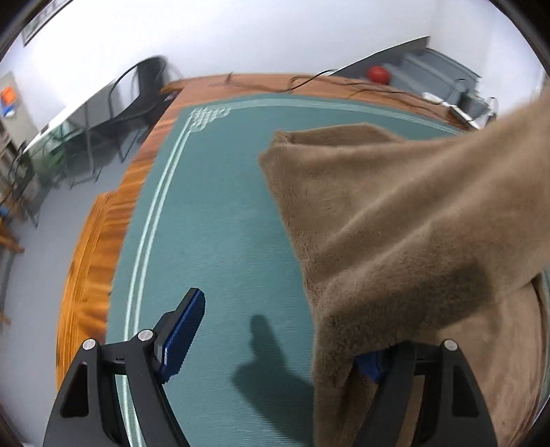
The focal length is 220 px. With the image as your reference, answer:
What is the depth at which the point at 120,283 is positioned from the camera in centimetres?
17.3

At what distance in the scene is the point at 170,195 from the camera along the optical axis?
235 millimetres

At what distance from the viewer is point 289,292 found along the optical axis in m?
0.17

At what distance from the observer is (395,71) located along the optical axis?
1299mm

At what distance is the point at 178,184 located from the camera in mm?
245

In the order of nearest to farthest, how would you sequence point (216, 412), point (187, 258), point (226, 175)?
point (216, 412)
point (187, 258)
point (226, 175)

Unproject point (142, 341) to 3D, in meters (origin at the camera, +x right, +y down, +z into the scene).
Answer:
(-0.051, 0.045, 0.061)

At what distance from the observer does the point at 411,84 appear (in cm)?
115.5

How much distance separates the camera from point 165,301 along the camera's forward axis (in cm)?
16.6

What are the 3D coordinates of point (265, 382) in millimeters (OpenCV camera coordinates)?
(-7, 121, 131)

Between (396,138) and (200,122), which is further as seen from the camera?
(200,122)

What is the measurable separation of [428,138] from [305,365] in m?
0.44

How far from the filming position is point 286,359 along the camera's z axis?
14.1 centimetres

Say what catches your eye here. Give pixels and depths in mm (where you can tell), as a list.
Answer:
- green mat (218, 220): 214 mm
- brown fleece garment (396, 220)
- wooden tabletop (99, 224)

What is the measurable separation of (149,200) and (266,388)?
239mm

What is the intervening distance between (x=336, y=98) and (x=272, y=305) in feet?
1.35

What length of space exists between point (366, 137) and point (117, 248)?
0.34 metres

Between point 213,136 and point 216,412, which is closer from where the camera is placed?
point 216,412
